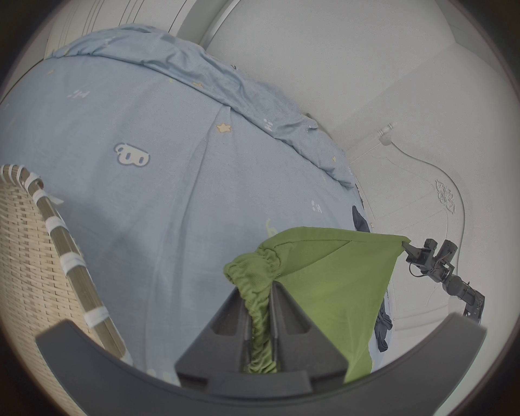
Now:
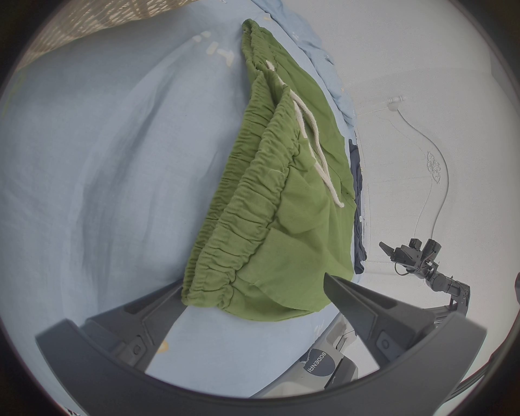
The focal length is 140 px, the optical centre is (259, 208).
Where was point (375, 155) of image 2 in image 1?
[383, 203]
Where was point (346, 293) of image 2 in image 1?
on the gripper
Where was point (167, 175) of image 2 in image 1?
out of view
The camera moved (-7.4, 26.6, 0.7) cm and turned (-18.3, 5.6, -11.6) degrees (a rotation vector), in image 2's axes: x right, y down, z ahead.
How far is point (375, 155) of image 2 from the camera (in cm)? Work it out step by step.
In image 1: (383, 203)
Lens distortion: too large to triangulate
Depth by eye ≈ 82.3 cm
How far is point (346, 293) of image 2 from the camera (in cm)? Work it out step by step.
In image 1: it moves with the camera, so can't triangulate
Depth by eye ≈ 6.3 cm
